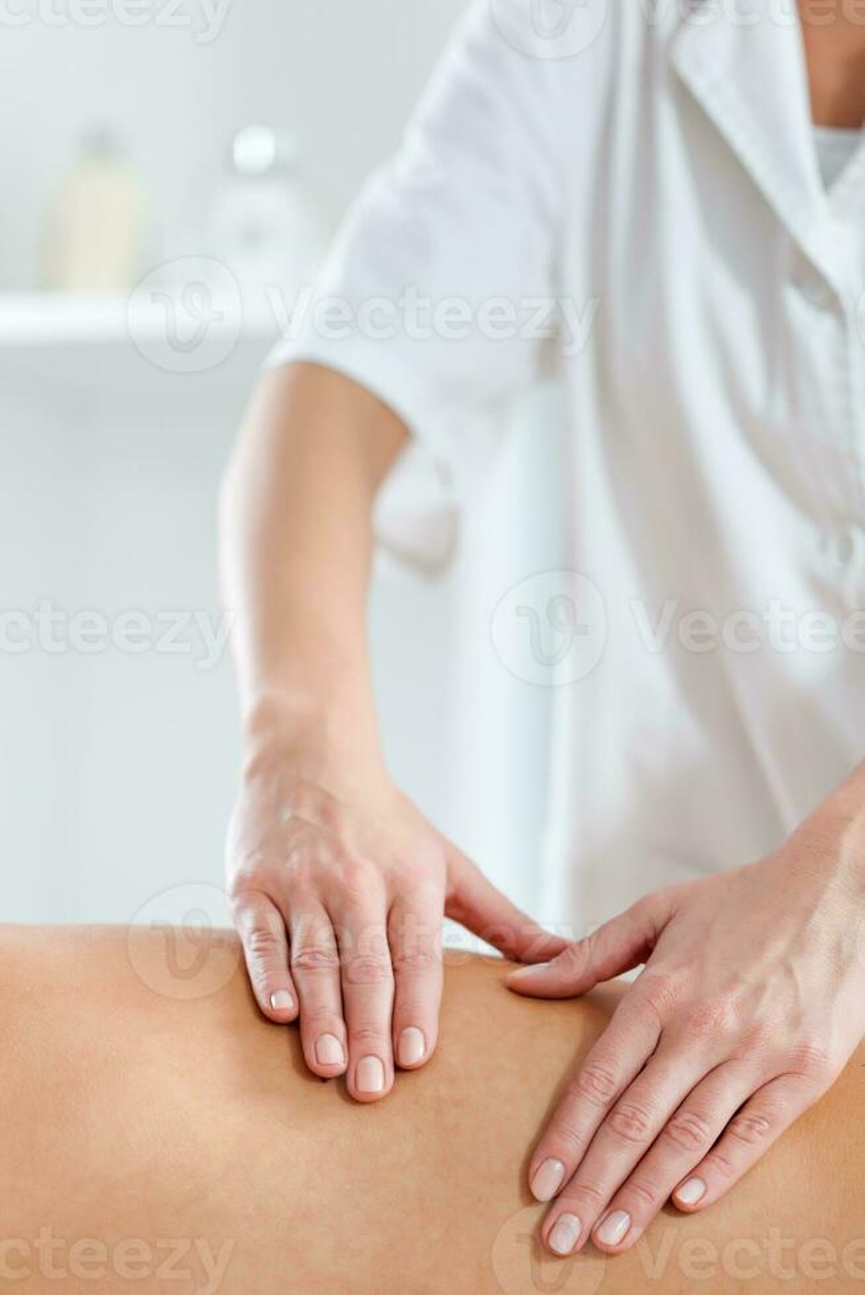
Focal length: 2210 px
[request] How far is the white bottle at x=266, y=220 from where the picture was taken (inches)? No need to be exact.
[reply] It's 75 in away.
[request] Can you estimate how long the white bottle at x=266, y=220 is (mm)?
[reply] It's 160 mm long.
